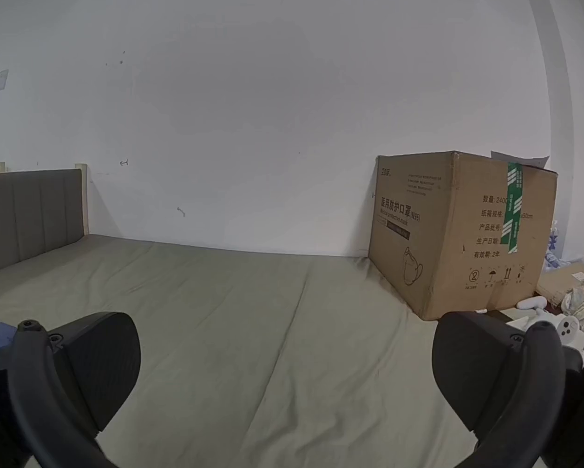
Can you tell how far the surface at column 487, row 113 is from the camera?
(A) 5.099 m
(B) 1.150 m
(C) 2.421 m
B
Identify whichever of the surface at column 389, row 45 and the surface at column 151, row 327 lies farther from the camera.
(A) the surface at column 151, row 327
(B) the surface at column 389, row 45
B
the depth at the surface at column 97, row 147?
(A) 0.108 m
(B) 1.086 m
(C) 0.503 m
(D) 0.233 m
B
